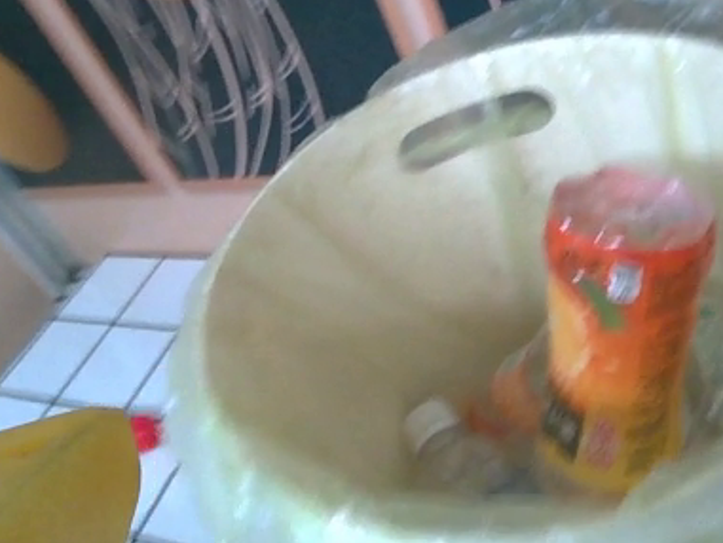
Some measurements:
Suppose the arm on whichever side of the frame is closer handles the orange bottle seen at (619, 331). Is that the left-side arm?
No.
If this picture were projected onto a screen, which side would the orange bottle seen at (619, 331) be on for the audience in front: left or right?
Right.
